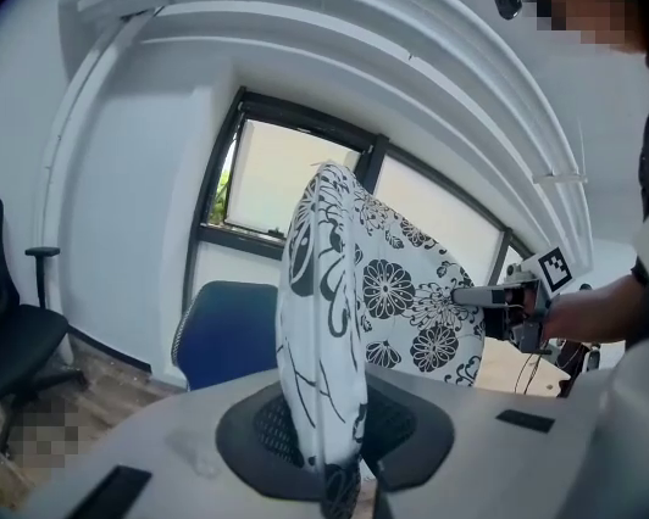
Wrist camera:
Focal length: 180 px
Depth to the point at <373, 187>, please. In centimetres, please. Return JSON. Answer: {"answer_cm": 106.8}
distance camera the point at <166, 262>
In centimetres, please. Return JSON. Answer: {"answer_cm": 69.4}
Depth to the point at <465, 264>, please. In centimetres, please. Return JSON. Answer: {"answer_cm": 150.0}
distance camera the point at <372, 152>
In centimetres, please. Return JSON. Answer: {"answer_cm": 101.3}
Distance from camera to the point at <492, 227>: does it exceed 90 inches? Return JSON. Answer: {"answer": false}
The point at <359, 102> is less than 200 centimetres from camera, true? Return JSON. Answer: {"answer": true}
